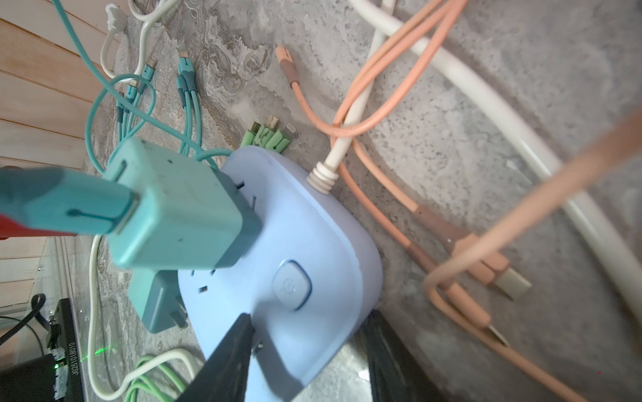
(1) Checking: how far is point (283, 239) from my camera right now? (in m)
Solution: 0.091m
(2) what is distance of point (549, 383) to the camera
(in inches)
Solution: 2.6in
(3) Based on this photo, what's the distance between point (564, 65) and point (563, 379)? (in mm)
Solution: 92mm
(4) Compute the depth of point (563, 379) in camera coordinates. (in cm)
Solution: 6.7cm
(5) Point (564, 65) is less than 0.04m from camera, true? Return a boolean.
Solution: false
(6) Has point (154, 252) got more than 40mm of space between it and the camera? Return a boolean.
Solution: true
